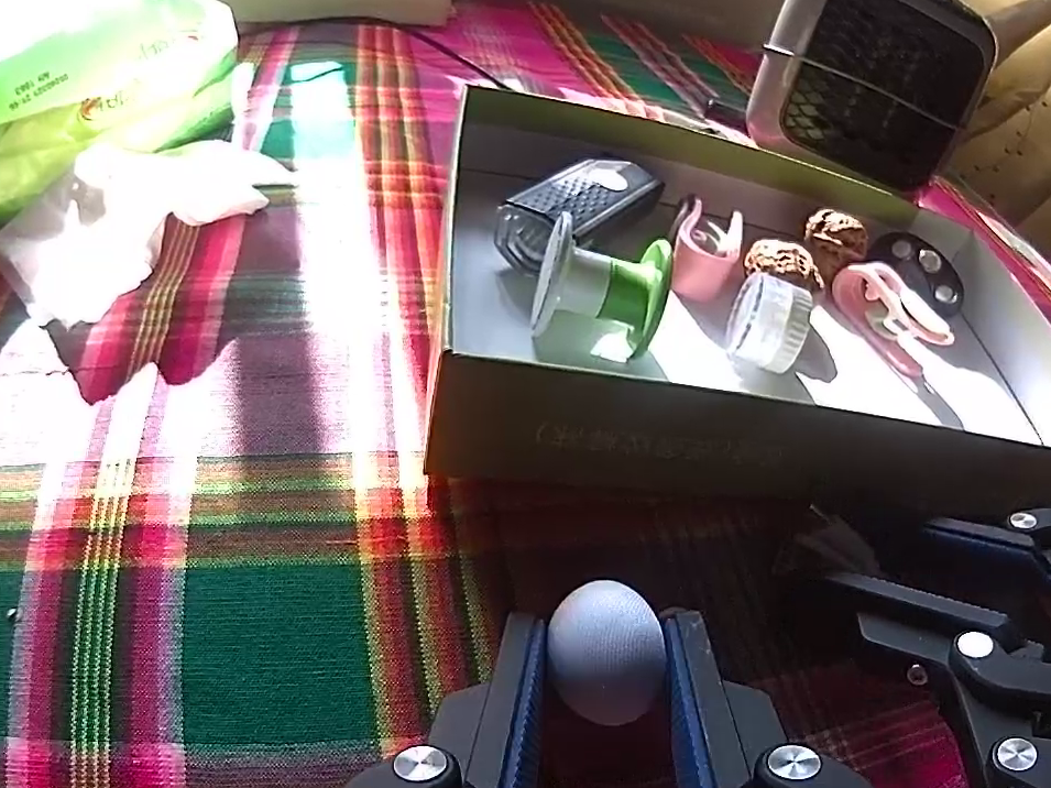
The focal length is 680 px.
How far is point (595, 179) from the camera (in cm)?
20.5
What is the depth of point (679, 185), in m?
0.246
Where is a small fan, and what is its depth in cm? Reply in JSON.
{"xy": [878, 76], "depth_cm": 28.4}
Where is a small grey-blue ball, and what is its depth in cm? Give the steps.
Pixel: (604, 664)
Opposite edges: (606, 580), (606, 725)
Size in the image = 725 - 580 = 145 px
Real size ≈ 2.5 cm
Depth = focal length × real size / size in the image = 680 × 2.5 / 145 = 11.7 cm
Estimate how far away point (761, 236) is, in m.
0.260
